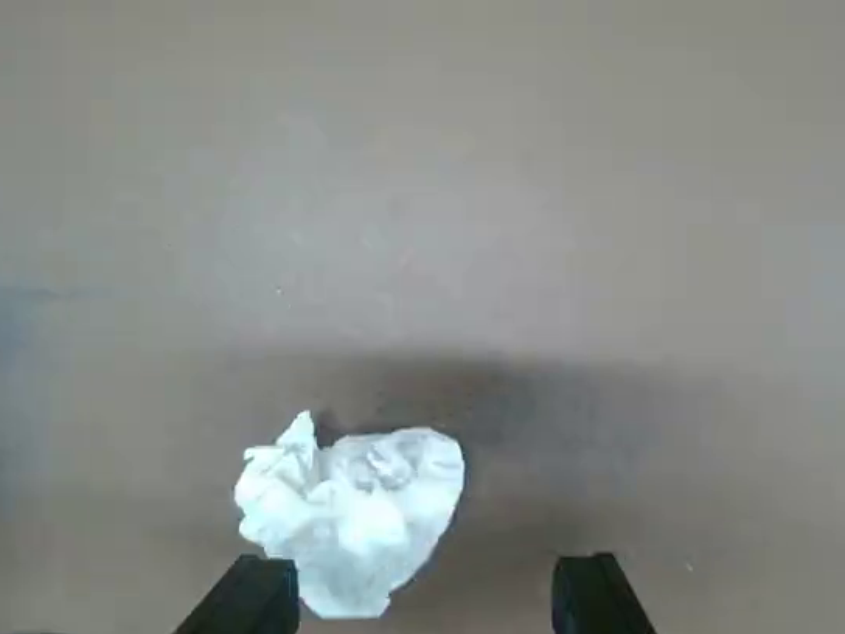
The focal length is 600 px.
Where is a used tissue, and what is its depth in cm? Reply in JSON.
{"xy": [358, 508], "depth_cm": 22.5}
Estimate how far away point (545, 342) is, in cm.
23.6
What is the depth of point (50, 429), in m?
0.231
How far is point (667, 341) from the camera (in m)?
0.238
